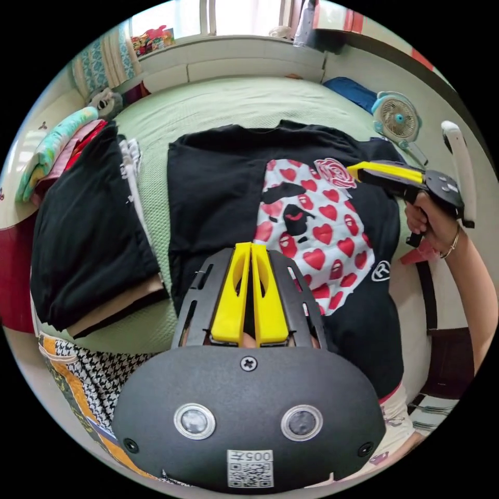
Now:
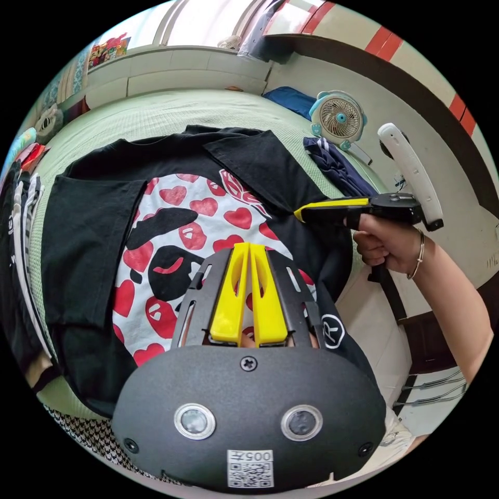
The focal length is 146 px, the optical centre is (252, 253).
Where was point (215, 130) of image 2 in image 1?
[303, 126]
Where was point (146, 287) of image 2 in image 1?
[281, 225]
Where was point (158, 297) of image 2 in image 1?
[288, 232]
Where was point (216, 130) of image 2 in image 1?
[304, 126]
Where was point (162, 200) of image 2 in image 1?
[282, 176]
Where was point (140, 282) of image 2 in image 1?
[276, 222]
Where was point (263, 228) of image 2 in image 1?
[347, 204]
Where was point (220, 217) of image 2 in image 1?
[320, 193]
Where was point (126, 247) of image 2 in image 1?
[263, 202]
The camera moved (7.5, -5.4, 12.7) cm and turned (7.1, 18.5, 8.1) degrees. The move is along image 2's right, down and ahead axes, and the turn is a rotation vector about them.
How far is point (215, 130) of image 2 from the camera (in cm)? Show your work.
Same point in image 1: (303, 126)
Lens distortion: too large to triangulate
Depth ≈ 28.3 cm
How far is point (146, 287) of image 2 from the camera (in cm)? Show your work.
Same point in image 1: (281, 225)
Lens distortion: too large to triangulate
Depth ≈ 12.9 cm
